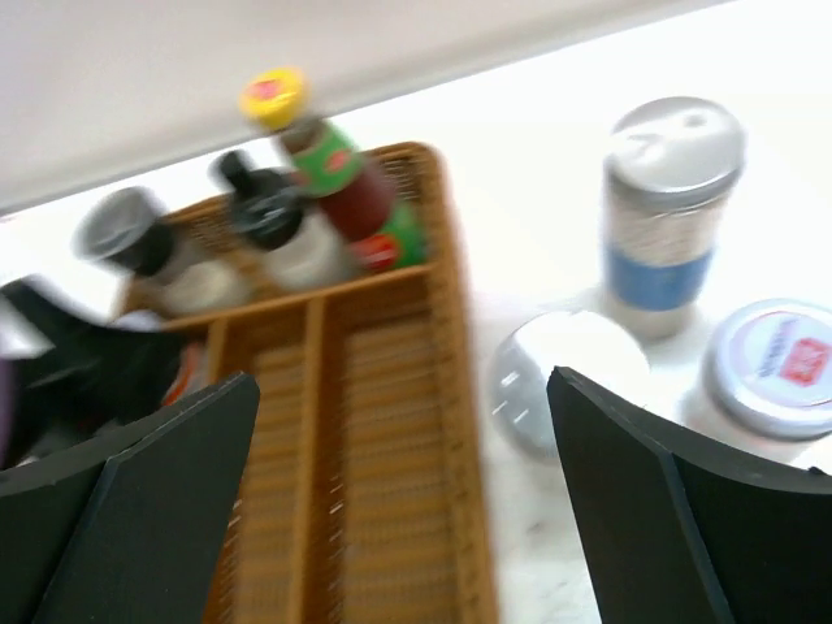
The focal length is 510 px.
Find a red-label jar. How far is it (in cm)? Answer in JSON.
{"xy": [781, 364], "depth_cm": 21.8}
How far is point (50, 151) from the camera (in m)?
0.655
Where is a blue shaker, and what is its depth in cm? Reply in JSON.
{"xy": [666, 213], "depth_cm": 22.7}
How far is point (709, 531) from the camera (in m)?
0.067
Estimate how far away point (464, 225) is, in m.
0.432
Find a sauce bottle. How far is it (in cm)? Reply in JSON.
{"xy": [342, 176], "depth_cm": 29.6}
